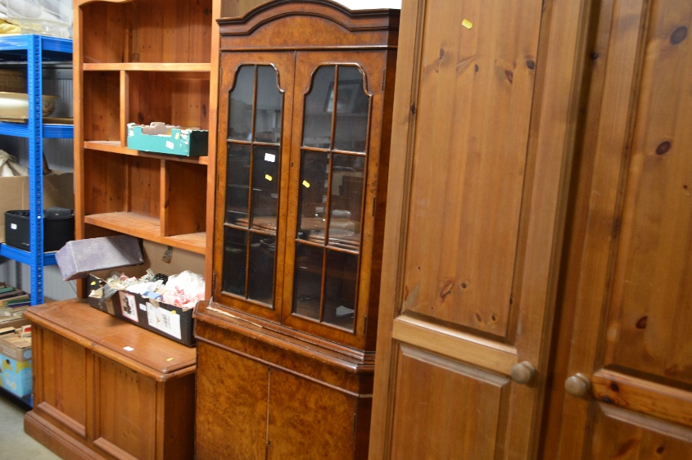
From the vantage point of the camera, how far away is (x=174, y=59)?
2.68m

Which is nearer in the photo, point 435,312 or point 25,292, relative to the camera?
point 435,312

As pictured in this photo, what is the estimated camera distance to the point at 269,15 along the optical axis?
1844 millimetres

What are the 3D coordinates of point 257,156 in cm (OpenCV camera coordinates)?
(-29, -24, 196)

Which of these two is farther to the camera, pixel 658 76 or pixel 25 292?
pixel 25 292

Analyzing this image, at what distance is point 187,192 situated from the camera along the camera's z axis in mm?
2605

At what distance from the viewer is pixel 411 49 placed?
4.62ft

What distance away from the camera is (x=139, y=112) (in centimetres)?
267

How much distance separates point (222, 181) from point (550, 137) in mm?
1166

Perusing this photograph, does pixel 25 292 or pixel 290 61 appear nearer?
pixel 290 61

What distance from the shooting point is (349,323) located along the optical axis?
5.91 ft

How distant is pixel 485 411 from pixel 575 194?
53 cm

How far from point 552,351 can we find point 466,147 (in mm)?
485

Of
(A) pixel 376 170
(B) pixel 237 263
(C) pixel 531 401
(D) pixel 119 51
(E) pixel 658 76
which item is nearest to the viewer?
(E) pixel 658 76

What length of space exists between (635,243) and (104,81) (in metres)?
2.51

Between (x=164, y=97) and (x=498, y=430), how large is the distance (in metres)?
2.08

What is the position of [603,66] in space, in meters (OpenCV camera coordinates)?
(0.51, -0.32, 1.19)

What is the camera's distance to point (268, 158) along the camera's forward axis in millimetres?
1937

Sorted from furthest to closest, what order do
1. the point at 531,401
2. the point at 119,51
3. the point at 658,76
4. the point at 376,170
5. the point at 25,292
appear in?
the point at 25,292, the point at 119,51, the point at 376,170, the point at 531,401, the point at 658,76

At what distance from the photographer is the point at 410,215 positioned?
1.47 metres

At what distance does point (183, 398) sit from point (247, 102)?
3.76ft

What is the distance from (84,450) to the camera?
2559mm

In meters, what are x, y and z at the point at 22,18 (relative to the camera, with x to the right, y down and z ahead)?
(-1.66, -1.09, 3.06)
